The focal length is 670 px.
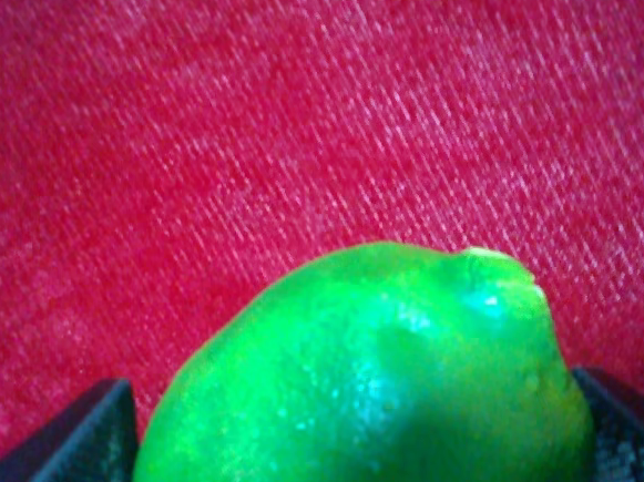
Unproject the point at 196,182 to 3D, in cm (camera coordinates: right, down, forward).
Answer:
(-2.6, -1.2, 14.2)

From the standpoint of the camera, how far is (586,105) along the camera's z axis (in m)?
0.130

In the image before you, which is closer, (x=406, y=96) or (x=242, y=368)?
(x=242, y=368)

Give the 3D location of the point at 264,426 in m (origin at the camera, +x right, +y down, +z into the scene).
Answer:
(-0.007, 0.022, 0.081)

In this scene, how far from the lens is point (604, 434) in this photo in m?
0.111

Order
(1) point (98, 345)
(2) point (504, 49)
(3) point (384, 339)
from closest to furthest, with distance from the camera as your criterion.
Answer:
1. (3) point (384, 339)
2. (2) point (504, 49)
3. (1) point (98, 345)

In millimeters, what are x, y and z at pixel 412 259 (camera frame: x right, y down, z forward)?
(13, 3, 97)

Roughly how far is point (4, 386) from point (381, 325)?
0.365 feet

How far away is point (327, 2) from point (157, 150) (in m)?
0.045

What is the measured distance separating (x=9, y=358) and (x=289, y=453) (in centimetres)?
10.3

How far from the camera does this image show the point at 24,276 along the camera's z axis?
15.1 cm

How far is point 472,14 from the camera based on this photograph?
0.128 m

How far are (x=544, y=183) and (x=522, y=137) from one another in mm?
10

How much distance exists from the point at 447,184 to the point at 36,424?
0.109 metres

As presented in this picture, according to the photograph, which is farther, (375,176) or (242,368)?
(375,176)

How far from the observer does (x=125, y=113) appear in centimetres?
14.0

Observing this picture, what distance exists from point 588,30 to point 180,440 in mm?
102

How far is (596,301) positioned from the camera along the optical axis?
5.42 inches

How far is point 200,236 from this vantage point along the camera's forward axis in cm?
14.5

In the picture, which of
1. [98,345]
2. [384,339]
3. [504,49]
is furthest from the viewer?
[98,345]

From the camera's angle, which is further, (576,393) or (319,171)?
(319,171)

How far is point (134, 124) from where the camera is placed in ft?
0.462

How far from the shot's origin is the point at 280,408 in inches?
3.21
